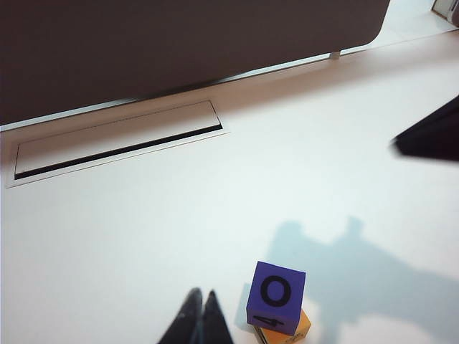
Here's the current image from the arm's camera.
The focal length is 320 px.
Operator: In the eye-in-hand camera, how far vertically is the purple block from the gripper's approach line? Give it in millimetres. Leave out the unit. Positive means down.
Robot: 188
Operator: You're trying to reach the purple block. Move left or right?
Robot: right
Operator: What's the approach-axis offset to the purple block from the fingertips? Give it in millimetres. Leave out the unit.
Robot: 148
